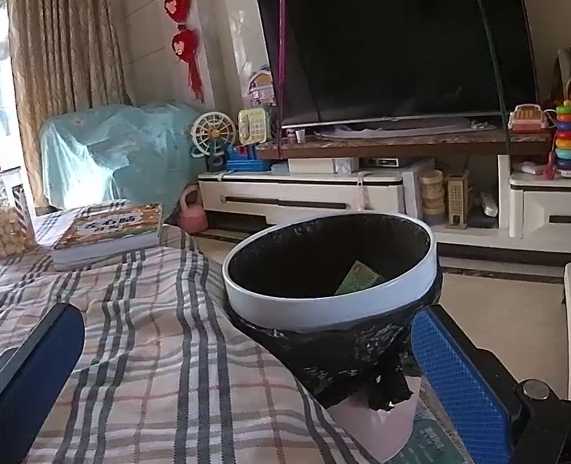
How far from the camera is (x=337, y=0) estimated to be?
1446mm

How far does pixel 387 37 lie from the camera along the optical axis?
138.8 cm

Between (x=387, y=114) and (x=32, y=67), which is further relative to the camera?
(x=32, y=67)

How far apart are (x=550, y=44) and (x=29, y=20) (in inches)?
119.09

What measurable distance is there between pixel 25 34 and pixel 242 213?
1.972m

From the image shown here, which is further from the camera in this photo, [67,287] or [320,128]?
[320,128]

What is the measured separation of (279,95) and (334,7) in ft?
1.562

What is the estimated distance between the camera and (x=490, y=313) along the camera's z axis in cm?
101.1

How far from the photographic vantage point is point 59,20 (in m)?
2.184

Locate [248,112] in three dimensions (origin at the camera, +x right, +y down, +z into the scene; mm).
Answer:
(-188, -620, 1981)

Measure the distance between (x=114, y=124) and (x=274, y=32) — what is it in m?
1.158

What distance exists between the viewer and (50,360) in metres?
0.083

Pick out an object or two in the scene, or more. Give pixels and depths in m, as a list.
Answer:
- trash bin (328, 271): 0.463 m

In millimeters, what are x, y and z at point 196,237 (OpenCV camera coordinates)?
(-472, 32, 2069)

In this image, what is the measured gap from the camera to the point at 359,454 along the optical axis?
0.640 feet

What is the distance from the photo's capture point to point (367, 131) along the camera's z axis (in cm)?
161.3

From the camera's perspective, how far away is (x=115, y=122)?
2.184 meters

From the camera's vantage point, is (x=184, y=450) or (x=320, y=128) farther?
(x=320, y=128)
